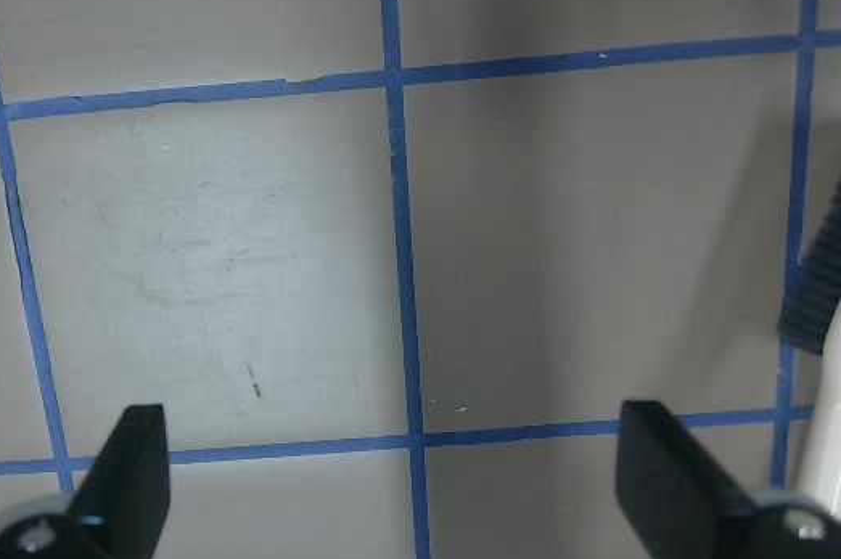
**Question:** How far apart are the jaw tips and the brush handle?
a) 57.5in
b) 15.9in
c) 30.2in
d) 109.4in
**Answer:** b

